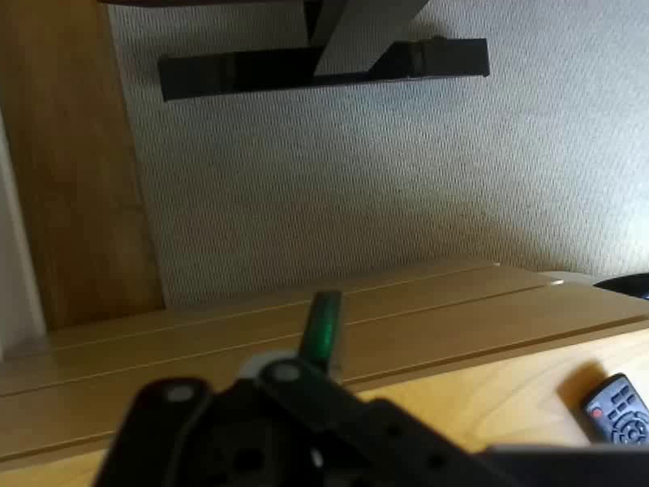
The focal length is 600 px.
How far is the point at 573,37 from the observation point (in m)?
1.245

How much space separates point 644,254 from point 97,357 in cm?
113.7

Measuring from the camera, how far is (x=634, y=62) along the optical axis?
126.1 centimetres

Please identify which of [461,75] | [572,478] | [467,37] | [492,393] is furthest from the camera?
[467,37]

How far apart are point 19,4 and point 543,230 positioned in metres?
1.115

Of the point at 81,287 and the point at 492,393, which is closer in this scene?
the point at 492,393

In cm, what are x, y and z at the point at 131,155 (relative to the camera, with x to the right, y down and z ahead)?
(-36.6, -16.8, 118.4)

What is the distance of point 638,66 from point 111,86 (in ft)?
3.610

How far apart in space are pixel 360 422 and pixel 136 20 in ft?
3.983

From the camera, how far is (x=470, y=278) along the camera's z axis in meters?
0.918

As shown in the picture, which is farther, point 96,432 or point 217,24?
point 217,24

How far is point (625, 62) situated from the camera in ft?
4.131

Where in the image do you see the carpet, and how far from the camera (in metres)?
[350,174], 1.224 metres

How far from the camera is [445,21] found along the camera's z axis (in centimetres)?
121.9

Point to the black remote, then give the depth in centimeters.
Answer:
(625, 414), 49.1 centimeters

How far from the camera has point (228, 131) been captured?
3.924ft

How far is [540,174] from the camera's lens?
1.261 m

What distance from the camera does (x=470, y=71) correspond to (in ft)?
3.683

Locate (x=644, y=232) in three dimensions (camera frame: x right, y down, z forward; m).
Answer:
(0.729, -0.025, 1.291)
